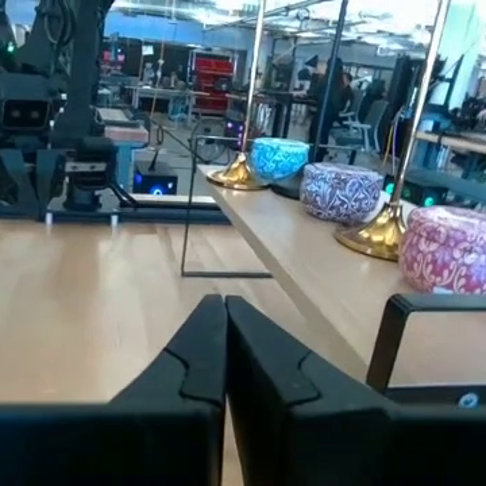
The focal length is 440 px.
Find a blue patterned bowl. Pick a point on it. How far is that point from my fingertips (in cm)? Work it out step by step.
Where the fingertips would meet: pixel (228, 316), depth ≈ 10.9 cm
Blue patterned bowl: pixel (278, 154), depth ≈ 46.3 cm
Ahead = object depth − fingertip depth = 46.3 − 10.9 = 35.4 cm
Right of the fingertips ≈ 8.8 cm
Down from the fingertips ≈ -11.0 cm
Total distance = √(ahead² + right² + down²) = √(35.4² + 8.8² + (-11.0)²) = 38.1 cm
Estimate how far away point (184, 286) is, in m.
0.54
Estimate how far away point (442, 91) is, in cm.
394.1
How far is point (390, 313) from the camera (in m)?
0.15
